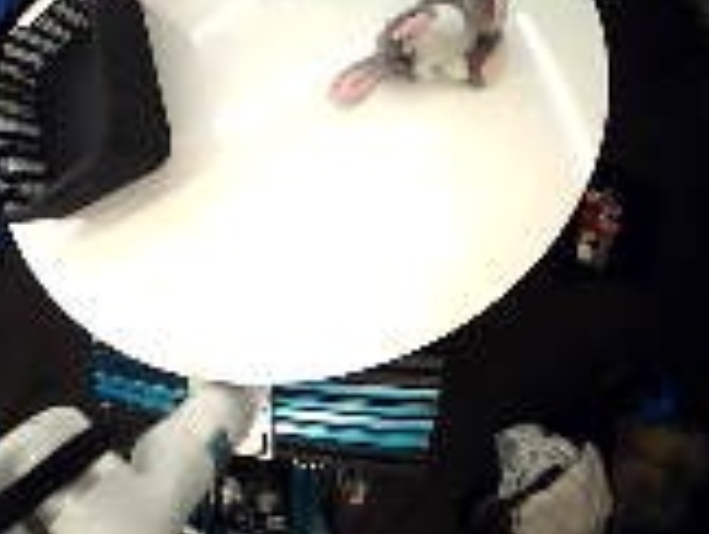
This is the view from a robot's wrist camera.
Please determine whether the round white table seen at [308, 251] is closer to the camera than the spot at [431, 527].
Yep.
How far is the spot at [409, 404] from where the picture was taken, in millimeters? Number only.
451
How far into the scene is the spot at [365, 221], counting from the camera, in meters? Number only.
0.369
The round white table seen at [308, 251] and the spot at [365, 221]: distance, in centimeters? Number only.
7.2
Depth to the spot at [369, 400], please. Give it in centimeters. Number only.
45.6
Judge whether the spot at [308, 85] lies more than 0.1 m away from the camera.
Yep.
